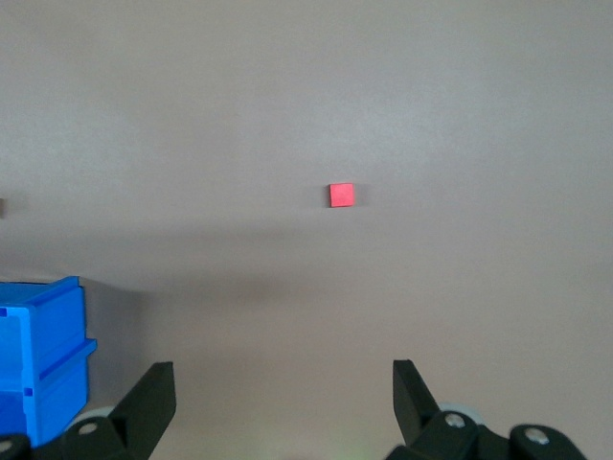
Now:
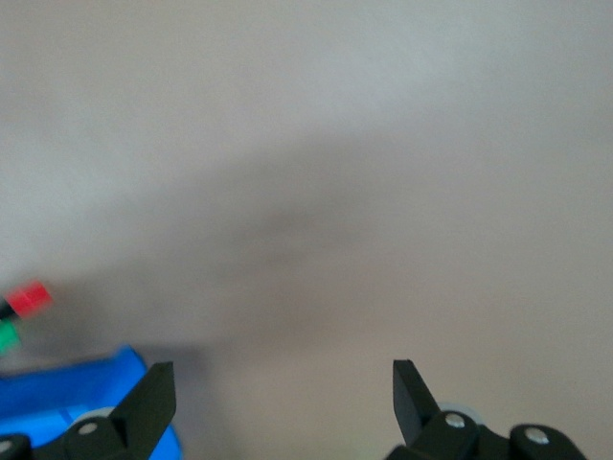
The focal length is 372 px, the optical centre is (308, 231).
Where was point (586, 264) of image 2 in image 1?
[495, 303]
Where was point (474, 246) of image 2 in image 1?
[412, 264]
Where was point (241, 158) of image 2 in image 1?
[243, 135]
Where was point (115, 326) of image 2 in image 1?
[70, 256]
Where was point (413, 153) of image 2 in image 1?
[382, 173]
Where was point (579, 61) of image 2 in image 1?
[516, 140]
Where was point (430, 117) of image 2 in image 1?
[402, 148]
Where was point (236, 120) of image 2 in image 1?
[249, 103]
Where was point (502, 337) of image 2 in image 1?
[417, 353]
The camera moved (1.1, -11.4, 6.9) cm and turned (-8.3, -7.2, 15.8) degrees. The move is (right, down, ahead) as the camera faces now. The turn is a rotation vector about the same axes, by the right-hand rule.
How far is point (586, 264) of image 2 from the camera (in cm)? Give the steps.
Match in image 1: (495, 303)
Lens distortion: small
Corrected for the turn = (495, 303) rotated by (8.3, 7.2, -15.8) degrees = (562, 189)
Parallax in y = 189 - 264 = -75 px
Pixels from centre = 189 - 231 = -42 px
Depth = (focal length × move down - pixels from centre × move ahead) / parallax = (372 × (-11.4) - (-42) × 6.9) / (-75) = (-4240.8 - (-289.8)) / (-75) = -3951 / (-75) = 52.7 cm
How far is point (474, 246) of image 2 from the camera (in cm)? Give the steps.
Match in image 1: (412, 264)
Lens distortion: small
Corrected for the turn = (412, 264) rotated by (8.3, 7.2, -15.8) degrees = (462, 173)
Parallax in y = 173 - 246 = -73 px
Pixels from centre = 173 - 231 = -58 px
Depth = (focal length × move down - pixels from centre × move ahead) / parallax = (372 × (-11.4) - (-58) × 6.9) / (-73) = (-4240.8 - (-400.2)) / (-73) = -3840.6 / (-73) = 52.6 cm
